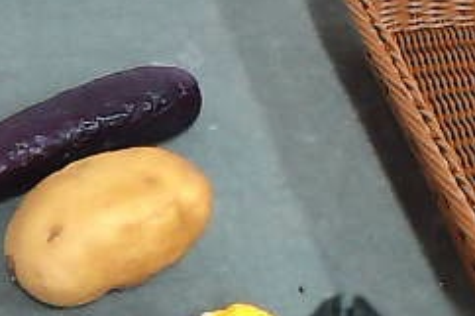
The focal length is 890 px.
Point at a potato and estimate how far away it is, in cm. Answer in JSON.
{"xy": [114, 218], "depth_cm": 38.3}
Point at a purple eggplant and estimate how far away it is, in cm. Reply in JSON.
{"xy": [144, 105], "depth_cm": 45.8}
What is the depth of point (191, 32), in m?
0.557
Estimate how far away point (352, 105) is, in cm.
55.2
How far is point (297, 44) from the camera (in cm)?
57.8
